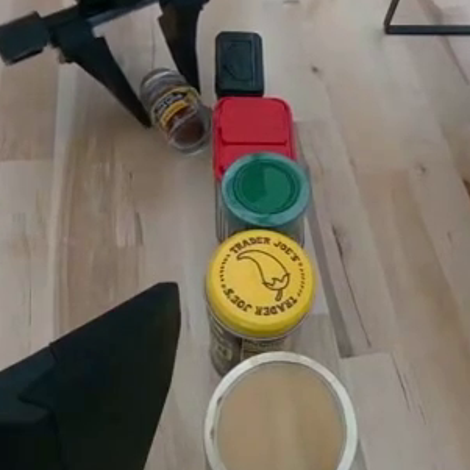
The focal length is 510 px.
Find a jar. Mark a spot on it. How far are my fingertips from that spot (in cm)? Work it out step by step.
Where the fingertips would meet: at (335, 309), depth ≈ 10.9 cm
Jar: at (170, 99), depth ≈ 36.3 cm
Ahead = object depth - fingertip depth = 36.3 - 10.9 = 25.4 cm
Right of the fingertips ≈ -9.4 cm
Down from the fingertips ≈ -10.8 cm
Total distance = sqrt(ahead^2 + right^2 + down^2) = sqrt(25.4^2 + (-9.4)^2 + (-10.8)^2) = 29.2 cm
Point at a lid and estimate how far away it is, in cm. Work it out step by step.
Pixel: (261, 274)
Edge pixels: (206, 283), (314, 283)
Apparent span = 314 - 206 = 108 px
True span ≈ 4.7 cm
Distance = focal length * true span / apparent span = 510 * 4.7 / 108 = 22.2 cm
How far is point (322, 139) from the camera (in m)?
0.41
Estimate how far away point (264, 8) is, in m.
0.48
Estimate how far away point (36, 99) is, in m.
0.40
